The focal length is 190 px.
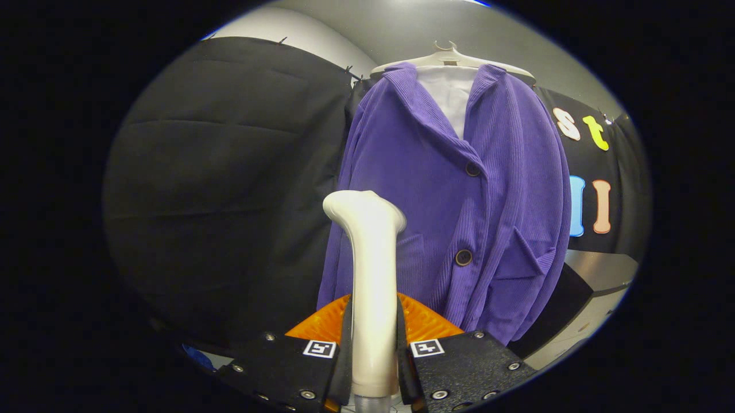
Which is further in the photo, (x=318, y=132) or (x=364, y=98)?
(x=318, y=132)

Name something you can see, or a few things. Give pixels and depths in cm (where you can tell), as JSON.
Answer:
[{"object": "white shirt", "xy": [449, 94], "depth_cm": 24.0}, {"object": "pale plastic hanger", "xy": [451, 59]}]

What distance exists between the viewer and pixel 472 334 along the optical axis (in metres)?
0.061

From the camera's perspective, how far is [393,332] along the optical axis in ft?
0.289

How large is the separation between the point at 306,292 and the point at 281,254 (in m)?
0.249

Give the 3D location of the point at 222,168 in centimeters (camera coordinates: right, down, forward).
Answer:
(-51.9, -17.8, 47.5)

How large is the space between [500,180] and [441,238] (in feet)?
0.376

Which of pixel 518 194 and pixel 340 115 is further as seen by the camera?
pixel 340 115

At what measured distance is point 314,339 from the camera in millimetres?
71

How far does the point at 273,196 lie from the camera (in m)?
0.667

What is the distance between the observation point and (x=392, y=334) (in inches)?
3.41

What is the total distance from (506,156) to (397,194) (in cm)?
16.6

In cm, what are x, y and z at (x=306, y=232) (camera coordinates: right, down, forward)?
(-27.9, 8.6, 74.6)

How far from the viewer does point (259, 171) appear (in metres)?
0.605

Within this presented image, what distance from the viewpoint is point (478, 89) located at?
0.189 metres

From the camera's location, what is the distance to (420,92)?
24.3 centimetres

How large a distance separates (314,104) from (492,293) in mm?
1079

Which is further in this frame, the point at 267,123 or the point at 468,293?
the point at 267,123
